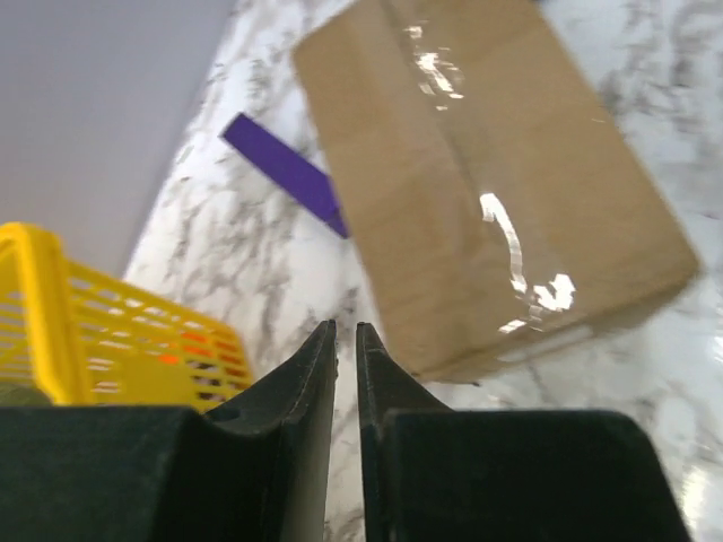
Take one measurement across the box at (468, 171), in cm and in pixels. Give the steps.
Physical size: about 14.5 cm
Opposite edges: (344, 214), (613, 122)
Apparent size = sqrt((613 - 344)^2 + (214 - 122)^2) = 284 px
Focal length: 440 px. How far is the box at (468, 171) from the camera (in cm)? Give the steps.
Distance = focal length * physical size / apparent size = 440 * 14.5 / 284 = 22.5 cm
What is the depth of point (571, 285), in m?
0.203
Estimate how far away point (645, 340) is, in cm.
34.0
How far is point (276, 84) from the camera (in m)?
0.555
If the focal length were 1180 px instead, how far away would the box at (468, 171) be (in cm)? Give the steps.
Distance = focal length * physical size / apparent size = 1180 * 14.5 / 284 = 60.2 cm
